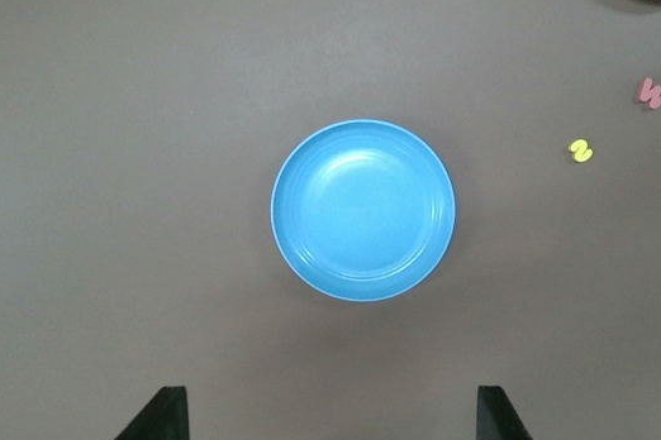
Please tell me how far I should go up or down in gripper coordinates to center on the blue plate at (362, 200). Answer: Up by 4.1 cm
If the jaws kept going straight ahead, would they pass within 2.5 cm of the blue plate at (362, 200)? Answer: No
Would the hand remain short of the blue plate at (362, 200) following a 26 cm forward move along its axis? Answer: Yes
